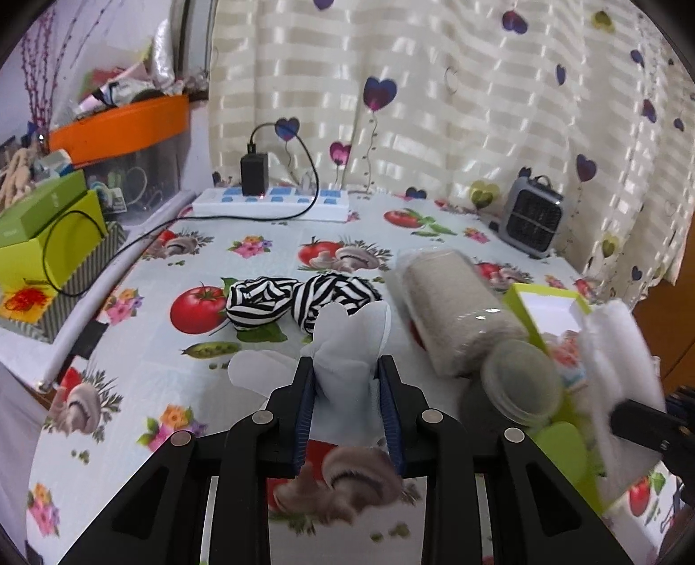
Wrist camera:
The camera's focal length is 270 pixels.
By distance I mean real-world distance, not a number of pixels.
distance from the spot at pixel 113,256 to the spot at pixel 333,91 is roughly 0.446 m
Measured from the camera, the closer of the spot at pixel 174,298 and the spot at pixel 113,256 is the spot at pixel 174,298.
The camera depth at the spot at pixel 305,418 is 0.086 m.
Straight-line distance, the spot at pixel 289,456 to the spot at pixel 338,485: 0.117 m.
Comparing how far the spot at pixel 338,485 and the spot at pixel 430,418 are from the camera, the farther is the spot at pixel 338,485.
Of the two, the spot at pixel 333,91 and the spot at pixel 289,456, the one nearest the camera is the spot at pixel 289,456.
